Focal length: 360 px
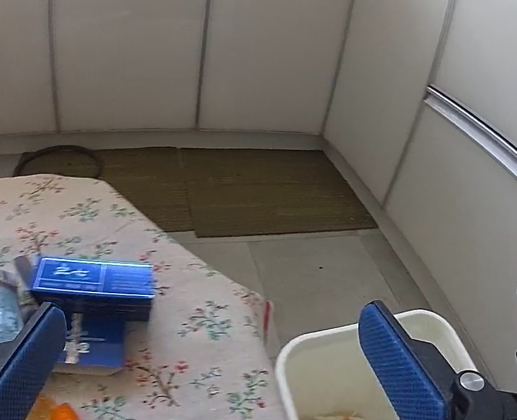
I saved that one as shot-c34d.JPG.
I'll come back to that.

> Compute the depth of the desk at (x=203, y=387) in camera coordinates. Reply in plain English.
I'd estimate 27.4 cm.
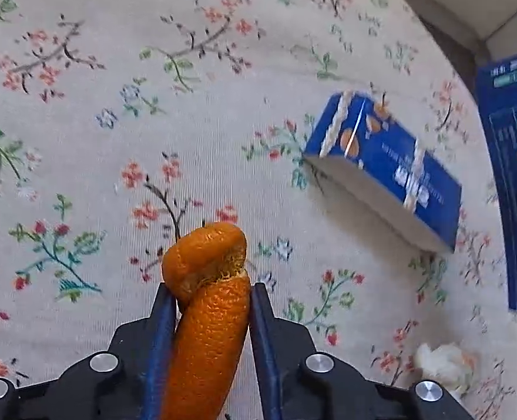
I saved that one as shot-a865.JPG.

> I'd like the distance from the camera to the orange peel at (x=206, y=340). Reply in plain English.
10.2 cm.
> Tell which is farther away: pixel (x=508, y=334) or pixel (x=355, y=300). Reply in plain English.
That's pixel (x=508, y=334).
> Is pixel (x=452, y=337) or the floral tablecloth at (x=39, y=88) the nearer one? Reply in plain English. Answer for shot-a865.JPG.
The floral tablecloth at (x=39, y=88) is closest.
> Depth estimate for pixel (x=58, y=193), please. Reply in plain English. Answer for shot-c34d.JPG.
42.5 cm.
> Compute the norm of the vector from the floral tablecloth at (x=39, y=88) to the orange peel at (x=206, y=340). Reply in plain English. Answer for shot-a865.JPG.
Roughly 13.7 cm.
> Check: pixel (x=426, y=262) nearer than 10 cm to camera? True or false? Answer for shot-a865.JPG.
False.
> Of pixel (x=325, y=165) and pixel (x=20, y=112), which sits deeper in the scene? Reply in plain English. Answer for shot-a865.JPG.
Pixel (x=325, y=165), by depth.
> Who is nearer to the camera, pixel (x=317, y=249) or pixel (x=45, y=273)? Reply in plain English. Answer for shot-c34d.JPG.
Going with pixel (x=45, y=273).
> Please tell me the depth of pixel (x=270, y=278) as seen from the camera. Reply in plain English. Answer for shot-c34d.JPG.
The camera is 73.7 cm from pixel (x=270, y=278).
